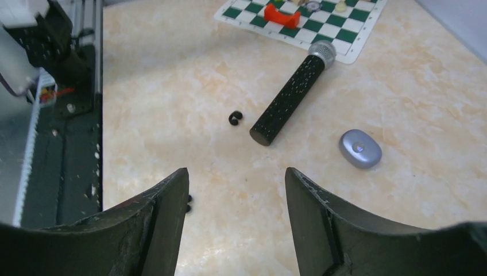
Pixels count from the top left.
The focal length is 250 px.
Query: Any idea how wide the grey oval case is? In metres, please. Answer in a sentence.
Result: That'd be about 0.062 m.
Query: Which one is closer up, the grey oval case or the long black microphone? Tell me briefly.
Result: Should be the grey oval case.
